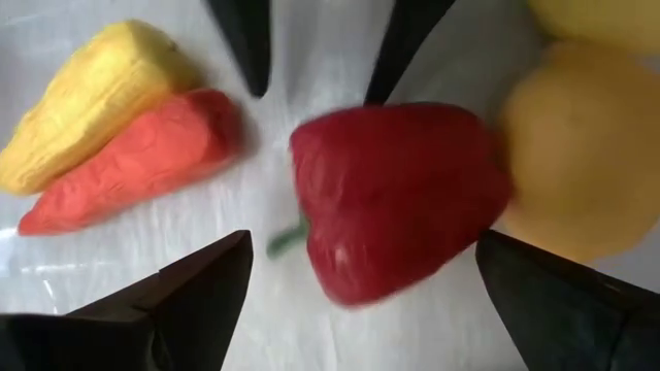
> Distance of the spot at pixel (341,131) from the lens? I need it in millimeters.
95
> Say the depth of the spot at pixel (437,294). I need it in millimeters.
150
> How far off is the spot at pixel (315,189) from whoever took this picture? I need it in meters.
0.094
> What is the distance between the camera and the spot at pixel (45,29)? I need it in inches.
6.9
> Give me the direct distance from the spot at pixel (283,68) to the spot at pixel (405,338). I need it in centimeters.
13.7
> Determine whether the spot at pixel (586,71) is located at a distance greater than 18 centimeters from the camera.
No.
